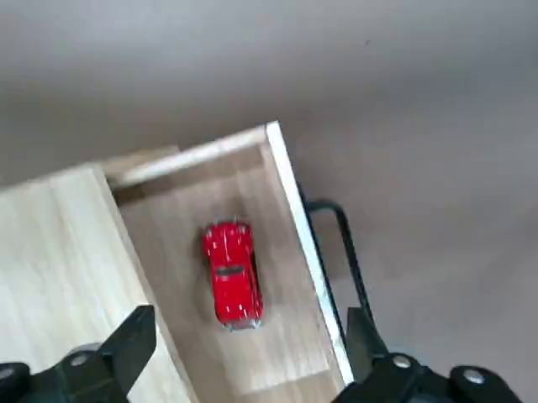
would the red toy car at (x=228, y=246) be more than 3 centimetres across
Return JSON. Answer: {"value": true}
